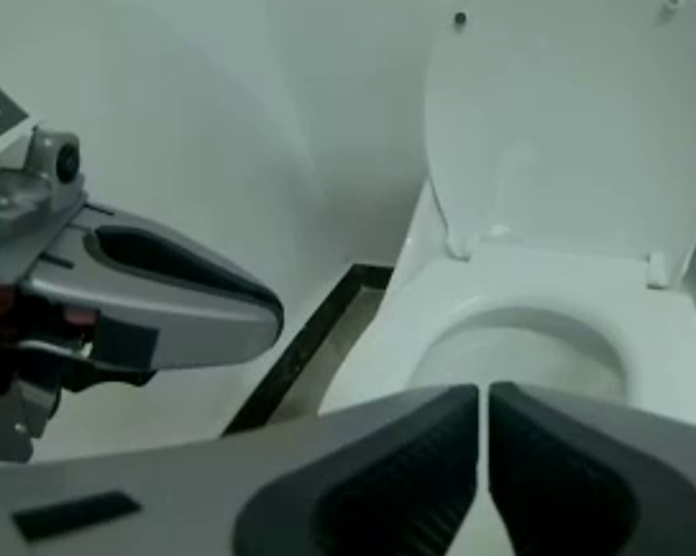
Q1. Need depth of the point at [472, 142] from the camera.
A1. ~44.5 cm

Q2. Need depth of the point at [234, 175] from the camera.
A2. ~85.8 cm

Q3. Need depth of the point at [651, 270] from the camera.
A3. ~34.4 cm

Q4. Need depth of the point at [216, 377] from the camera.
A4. ~87.8 cm

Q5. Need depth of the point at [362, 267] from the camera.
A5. ~119.2 cm

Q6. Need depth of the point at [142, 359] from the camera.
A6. ~14.2 cm

